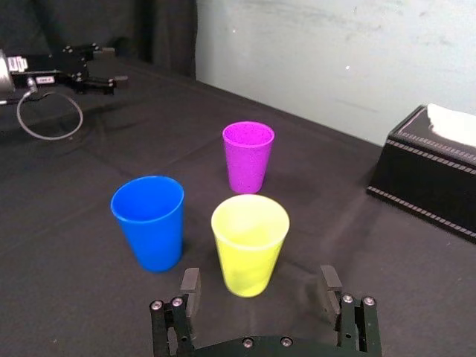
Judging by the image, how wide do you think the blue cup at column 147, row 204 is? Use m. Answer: 0.055 meters
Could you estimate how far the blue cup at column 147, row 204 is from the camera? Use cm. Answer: 30.2 centimeters
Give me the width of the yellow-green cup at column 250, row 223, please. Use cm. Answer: 5.6 centimeters
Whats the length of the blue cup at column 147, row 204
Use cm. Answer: 9.2 centimeters
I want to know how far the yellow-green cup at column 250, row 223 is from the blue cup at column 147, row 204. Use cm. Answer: 10.8 centimeters
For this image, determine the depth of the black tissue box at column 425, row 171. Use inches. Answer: 13.3 inches
